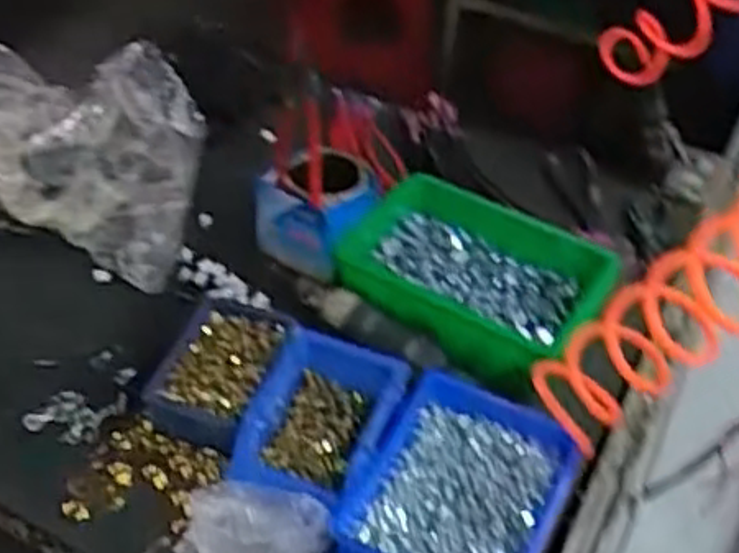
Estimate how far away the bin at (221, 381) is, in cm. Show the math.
Edges: (245, 305), (176, 436)
Physical size ≈ 13.5 cm
Size in pixels = √((245 - 176)² + (436 - 305)²) = 148 px
Focal length ≈ 980 px
Distance = focal length · physical size / size in pixels = 980 · 13.5 / 148 = 89.4 cm
